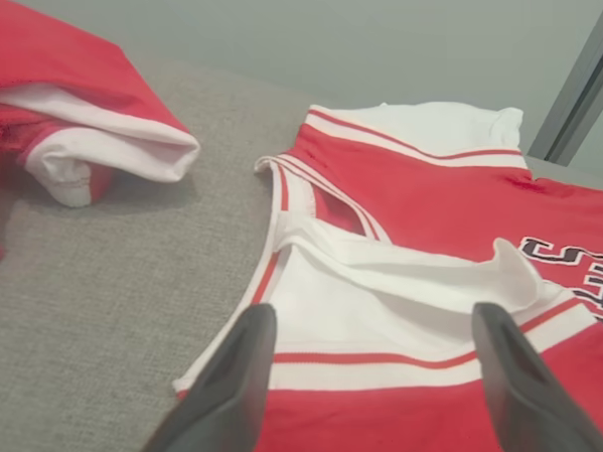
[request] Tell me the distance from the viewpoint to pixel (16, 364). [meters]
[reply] 0.176 meters
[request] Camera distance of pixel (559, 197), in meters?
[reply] 0.322 meters
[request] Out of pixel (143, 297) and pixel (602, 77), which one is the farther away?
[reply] pixel (602, 77)
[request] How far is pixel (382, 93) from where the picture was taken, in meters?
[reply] 0.677 meters
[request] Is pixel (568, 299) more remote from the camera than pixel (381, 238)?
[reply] nope
